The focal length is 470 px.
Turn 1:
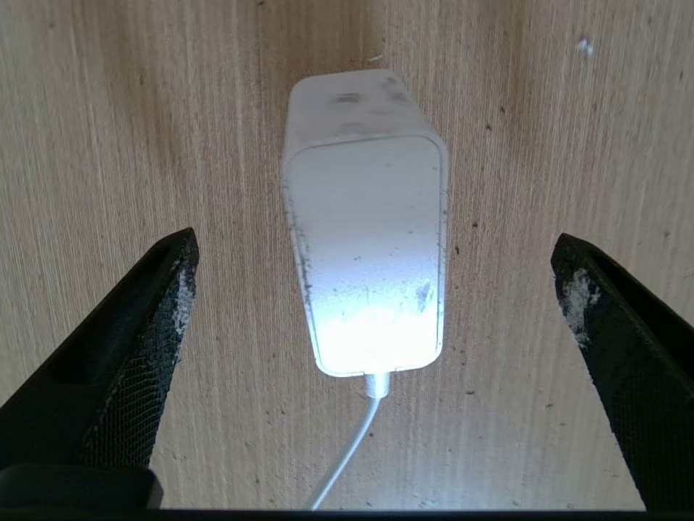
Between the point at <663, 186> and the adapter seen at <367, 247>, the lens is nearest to the adapter seen at <367, 247>.
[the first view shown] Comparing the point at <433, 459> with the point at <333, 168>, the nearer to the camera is the point at <333, 168>.
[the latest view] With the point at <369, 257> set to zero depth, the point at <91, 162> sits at four centimetres.
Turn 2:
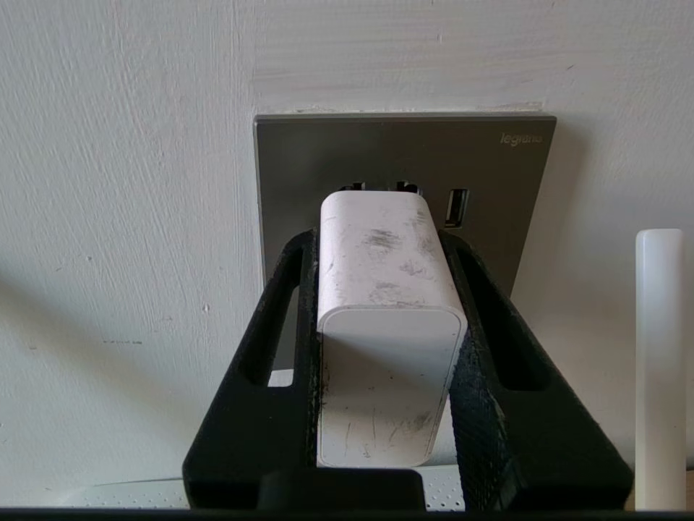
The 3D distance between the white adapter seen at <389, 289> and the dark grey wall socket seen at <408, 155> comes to five centimetres.
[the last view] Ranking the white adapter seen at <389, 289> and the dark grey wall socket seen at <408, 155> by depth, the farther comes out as the dark grey wall socket.
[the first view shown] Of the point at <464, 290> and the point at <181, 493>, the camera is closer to the point at <464, 290>.
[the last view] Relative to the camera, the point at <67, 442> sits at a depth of eighteen centimetres.
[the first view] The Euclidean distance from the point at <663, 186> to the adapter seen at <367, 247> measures eleven centimetres.
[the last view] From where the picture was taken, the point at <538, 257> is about sixteen centimetres away.
